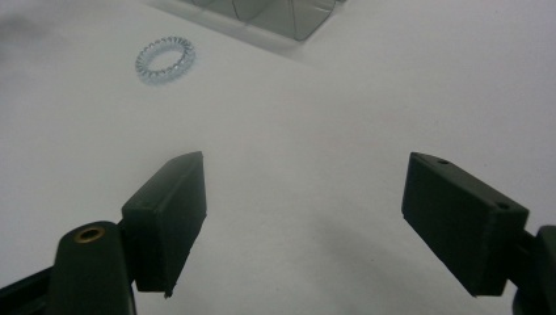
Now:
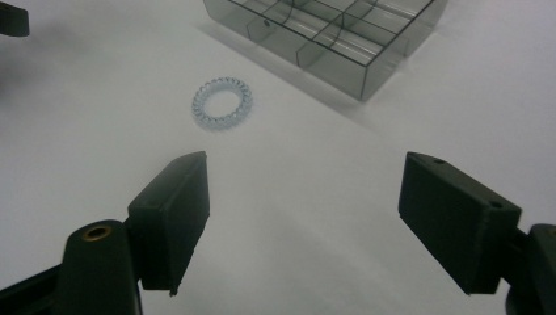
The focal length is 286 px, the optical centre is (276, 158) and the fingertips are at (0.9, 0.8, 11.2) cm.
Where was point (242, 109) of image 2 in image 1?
[184, 62]
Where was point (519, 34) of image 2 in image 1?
out of view
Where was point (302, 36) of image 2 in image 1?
out of view
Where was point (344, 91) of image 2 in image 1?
[282, 34]
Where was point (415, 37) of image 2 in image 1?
out of view
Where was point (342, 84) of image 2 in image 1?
[281, 28]
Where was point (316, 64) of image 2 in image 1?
[259, 16]
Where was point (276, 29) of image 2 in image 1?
out of view
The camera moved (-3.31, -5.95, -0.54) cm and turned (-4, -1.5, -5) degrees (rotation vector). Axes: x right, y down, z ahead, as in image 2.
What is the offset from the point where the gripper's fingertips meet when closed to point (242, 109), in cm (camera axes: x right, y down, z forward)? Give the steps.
Match in image 1: (184, 62)
Lens distortion: small
Without the rotation = (184, 62) rotated by (4, 1.5, 5) degrees = (200, 33)
Parallax in y = 33 - 109 = -76 px
Pixels from centre = 33 - 158 = -125 px
Depth = (focal length × move down - pixels from centre × move ahead) / parallax = (286 × (-5.95) - (-125) × (-0.54)) / (-76) = (-1701.7 - 67.5) / (-76) = -1769.2 / (-76) = 23.3 cm
Right of the camera = (x - centre x) × depth / focal length = (242 - 276) × 23.3 / 286 = -2.8 cm
Down from the camera = (y - centre y) × depth / focal length = (109 - 158) × 23.3 / 286 = -4.0 cm
From the fingertips = (right, down, depth) - fingertips = (-2.8, -4.0, 23.3) - (0.9, 0.8, 11.2) = (-3.7, -4.8, 12.1) cm
Between the fingers? no
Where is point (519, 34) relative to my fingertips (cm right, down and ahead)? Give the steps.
Match in image 1: out of view, so can't triangulate
Depth ≈ 23.5 cm
Right of the camera ≈ 20.2 cm
Down from the camera ≈ -10.3 cm
From the fingertips = (right, down, depth) - fingertips = (20.2, -10.3, 23.5) - (0.9, 0.8, 11.2) = (19.3, -11.1, 12.3) cm
Between the fingers? no
